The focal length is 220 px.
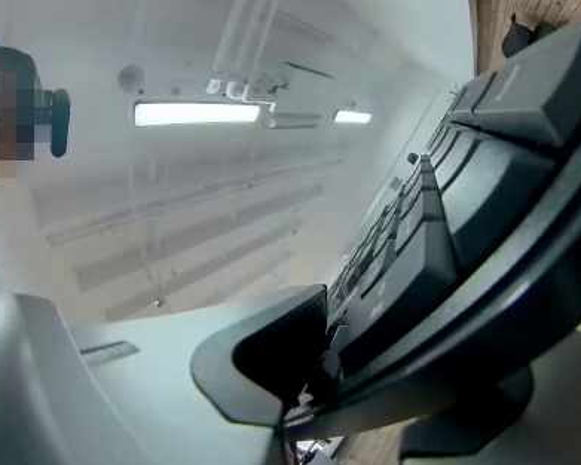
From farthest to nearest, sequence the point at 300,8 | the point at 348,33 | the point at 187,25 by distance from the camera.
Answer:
the point at 348,33 > the point at 300,8 > the point at 187,25

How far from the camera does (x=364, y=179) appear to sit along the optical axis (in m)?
4.39

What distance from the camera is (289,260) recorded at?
18.550ft

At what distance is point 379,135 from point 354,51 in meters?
1.90

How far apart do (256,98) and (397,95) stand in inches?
117.55

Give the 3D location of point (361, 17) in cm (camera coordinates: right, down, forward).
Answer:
(69.4, -264.2, 189.0)

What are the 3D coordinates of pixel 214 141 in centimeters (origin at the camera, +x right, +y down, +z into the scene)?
(-96.2, -104.7, 265.3)

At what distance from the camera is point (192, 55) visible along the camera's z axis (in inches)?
64.54

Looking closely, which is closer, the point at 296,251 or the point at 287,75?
the point at 287,75

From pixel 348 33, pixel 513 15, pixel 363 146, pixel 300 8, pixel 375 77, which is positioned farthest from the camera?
pixel 363 146

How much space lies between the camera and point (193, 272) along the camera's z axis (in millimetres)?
4297

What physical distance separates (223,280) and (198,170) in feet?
9.17

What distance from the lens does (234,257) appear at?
468.8 cm

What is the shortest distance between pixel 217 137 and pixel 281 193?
1.80 metres

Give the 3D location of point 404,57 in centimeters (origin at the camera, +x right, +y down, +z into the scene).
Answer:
(181.3, -302.3, 275.8)

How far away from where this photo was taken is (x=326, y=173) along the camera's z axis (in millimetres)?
4612

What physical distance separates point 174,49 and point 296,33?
1.20 meters

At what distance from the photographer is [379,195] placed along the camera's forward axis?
170.47 inches

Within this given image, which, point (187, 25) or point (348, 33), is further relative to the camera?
point (348, 33)

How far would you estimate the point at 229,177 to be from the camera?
10.600 feet

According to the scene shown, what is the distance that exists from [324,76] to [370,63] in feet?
3.57

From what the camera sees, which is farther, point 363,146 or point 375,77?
point 363,146

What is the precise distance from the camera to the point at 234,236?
14.065 feet
